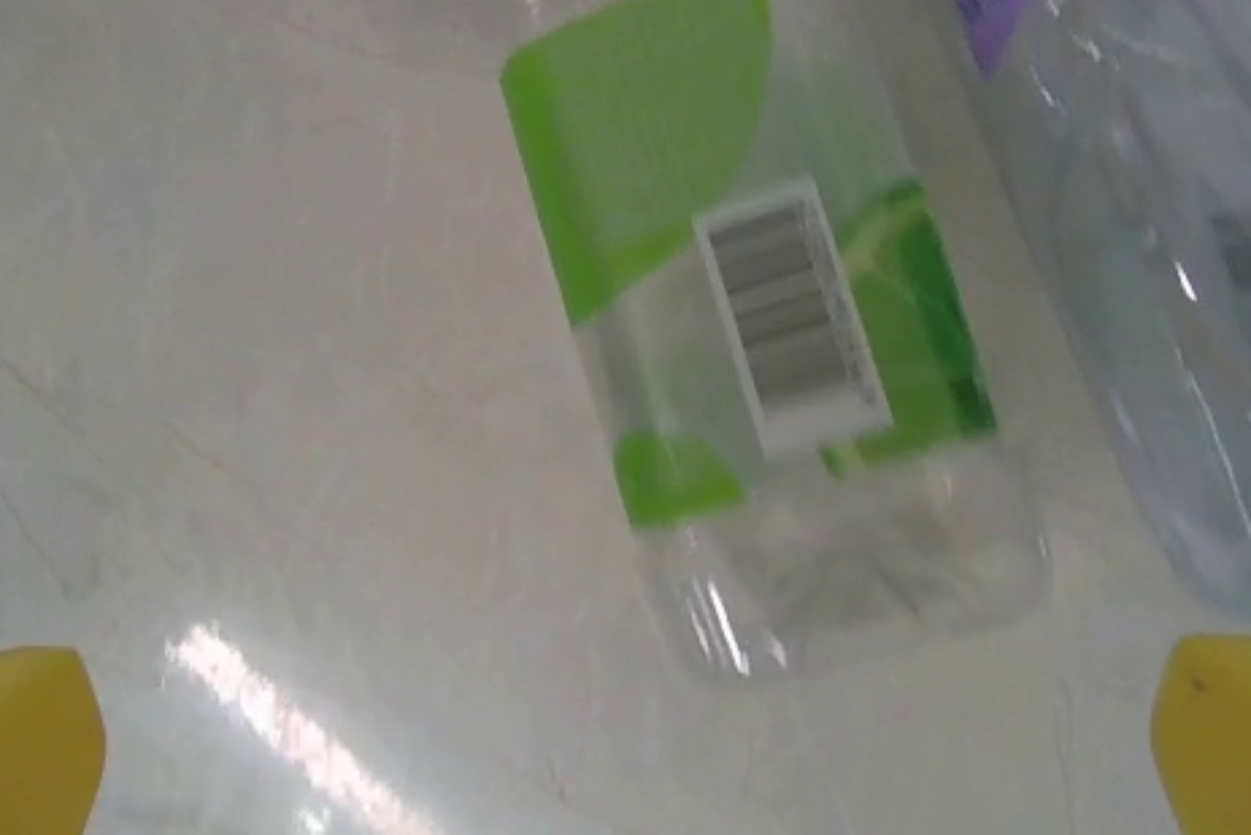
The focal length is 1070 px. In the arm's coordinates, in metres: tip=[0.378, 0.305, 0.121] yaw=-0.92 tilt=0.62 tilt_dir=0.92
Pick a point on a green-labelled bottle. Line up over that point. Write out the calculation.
Green-labelled bottle: at (755, 295)
Spot straight below the gripper: (691, 612)
Error right in the picture ≈ 0.010 m
Error up in the picture ≈ 0.041 m
Picture right, in the arm's axes = (cos(yaw), sin(yaw)) = (cos(-0.92), sin(-0.92)) = (0.606, -0.796)
Picture up, in the arm's axes = (-sin(yaw), cos(yaw)) = (0.796, 0.606)
Move = error right × picture right + error up × picture up = 0.010 × (0.606, -0.796) + 0.041 × (0.796, 0.606) = (0.039, 0.017) m
Goal = tip + move = (0.378, 0.305) + (0.039, 0.017) = (0.417, 0.322) m
Distance to move = √(0.039² + 0.017²) = 0.043 m
Lined up before the move (within 0.02 m)? 0.043 ≥ 0.02, so no
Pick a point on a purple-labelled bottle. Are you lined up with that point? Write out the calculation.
Purple-labelled bottle: at (1133, 106)
Spot straight below the gripper: (691, 612)
Error right in the picture ≈ 0.060 m
Error up in the picture ≈ 0.065 m
Picture right, in the arm's axes = (cos(yaw), sin(yaw)) = (cos(-0.92), sin(-0.92)) = (0.606, -0.796)
Picture up, in the arm's axes = (-sin(yaw), cos(yaw)) = (0.796, 0.606)
Move = error right × picture right + error up × picture up = 0.060 × (0.606, -0.796) + 0.065 × (0.796, 0.606) = (0.088, -0.008) m
Goal = tip + move = (0.378, 0.305) + (0.088, -0.008) = (0.466, 0.297) m
Distance to move = √(0.088² + (-0.008)²) = 0.088 m
Lined up (within 0.02 m)? 0.088 ≥ 0.02, so no
